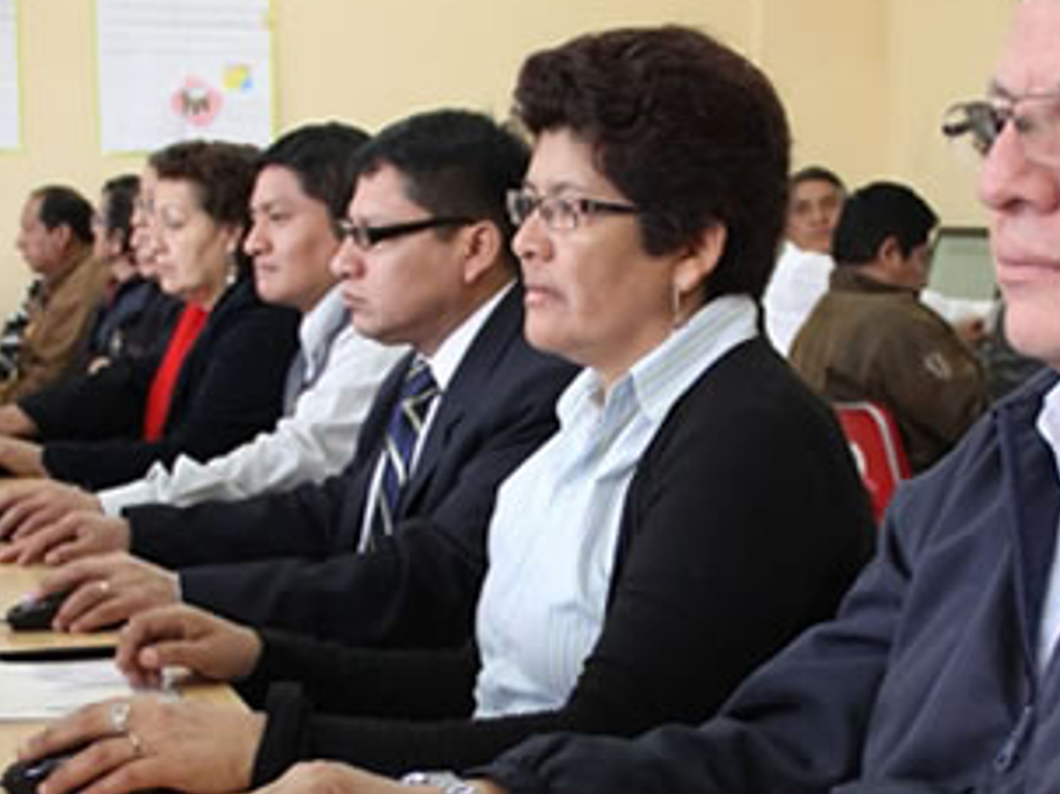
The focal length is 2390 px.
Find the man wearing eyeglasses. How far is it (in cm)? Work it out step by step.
Pixel: (404, 438)
Opposite edges: (257, 627), (523, 145)
Span in the image = √((523 − 257)² + (627 − 145)²) = 551 px
True span ≈ 77.6 cm
Depth = focal length × true span ÷ span in the image = 2390 × 77.6 ÷ 551 = 336.6 cm
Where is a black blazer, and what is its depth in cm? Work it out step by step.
Pixel: (669, 596)
Opposite edges: (257, 785), (851, 470)
Span in the image = √((851 − 257)² + (785 − 470)²) = 672 px
True span ≈ 67.2 cm
Depth = focal length × true span ÷ span in the image = 2390 × 67.2 ÷ 672 = 239.0 cm
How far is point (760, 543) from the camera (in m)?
2.379
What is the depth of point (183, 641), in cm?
246.2
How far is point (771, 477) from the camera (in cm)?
239.8
